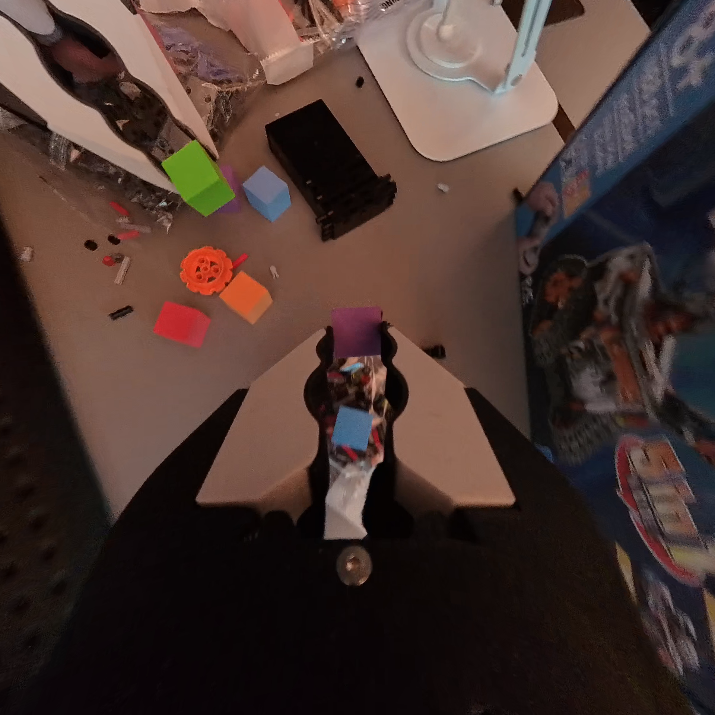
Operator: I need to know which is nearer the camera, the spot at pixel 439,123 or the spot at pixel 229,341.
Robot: spot at pixel 229,341
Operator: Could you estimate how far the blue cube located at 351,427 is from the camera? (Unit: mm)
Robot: 207
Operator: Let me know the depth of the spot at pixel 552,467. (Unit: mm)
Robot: 71
